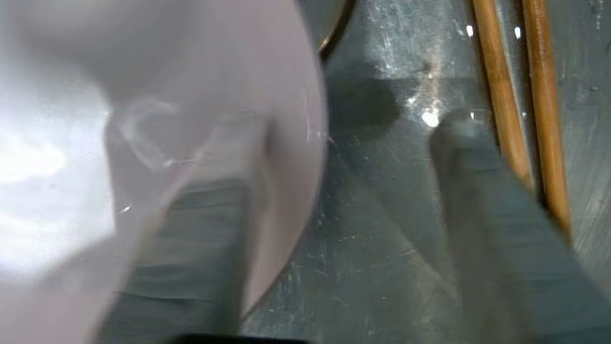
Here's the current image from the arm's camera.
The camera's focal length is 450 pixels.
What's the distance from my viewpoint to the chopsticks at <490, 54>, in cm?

About 14.7 cm.

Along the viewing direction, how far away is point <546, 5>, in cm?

About 14.3 cm.

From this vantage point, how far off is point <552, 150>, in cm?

About 16.0 cm.

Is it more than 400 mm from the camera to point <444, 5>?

No.

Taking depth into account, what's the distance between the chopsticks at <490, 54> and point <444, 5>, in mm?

About 22 mm.

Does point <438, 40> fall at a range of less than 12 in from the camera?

Yes.

